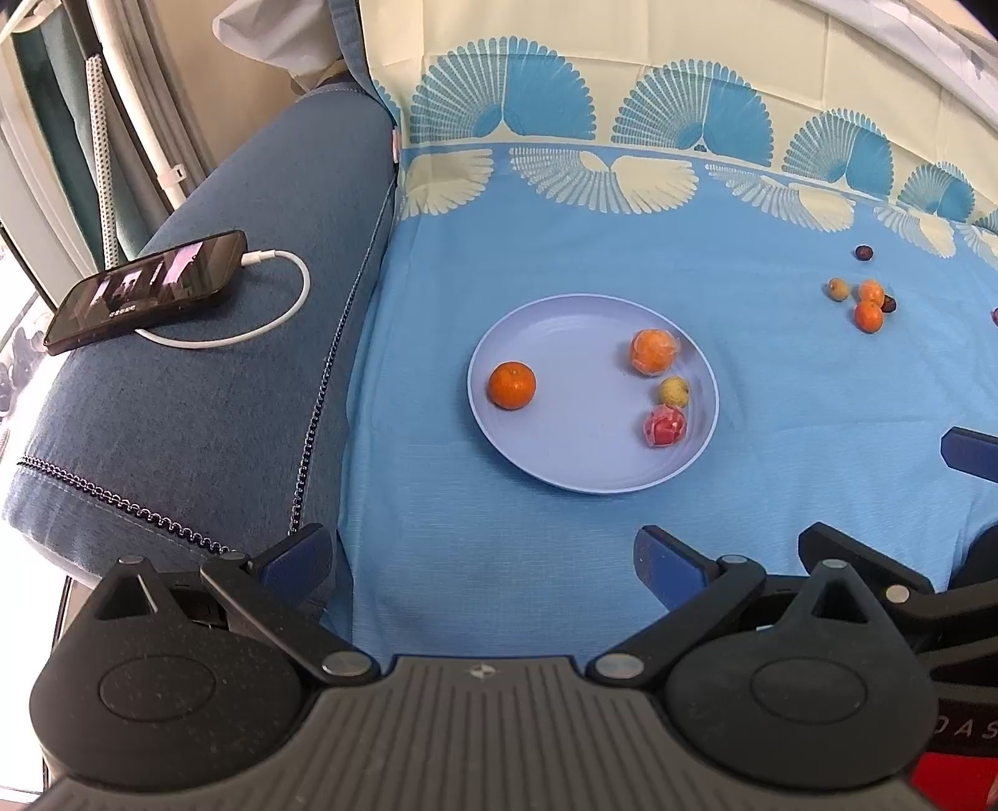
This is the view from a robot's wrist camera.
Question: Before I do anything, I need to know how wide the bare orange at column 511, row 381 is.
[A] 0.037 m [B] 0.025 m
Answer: [A] 0.037 m

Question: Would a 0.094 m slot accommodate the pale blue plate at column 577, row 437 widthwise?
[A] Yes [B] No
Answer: [B] No

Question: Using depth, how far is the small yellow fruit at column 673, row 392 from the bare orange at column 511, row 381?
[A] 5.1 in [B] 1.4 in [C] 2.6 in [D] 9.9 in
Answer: [A] 5.1 in

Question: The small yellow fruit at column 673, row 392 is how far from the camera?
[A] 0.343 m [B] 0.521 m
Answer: [A] 0.343 m

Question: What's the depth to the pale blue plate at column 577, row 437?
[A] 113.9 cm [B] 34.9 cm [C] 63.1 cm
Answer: [B] 34.9 cm

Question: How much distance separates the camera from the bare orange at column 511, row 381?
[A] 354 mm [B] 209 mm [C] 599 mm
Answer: [A] 354 mm

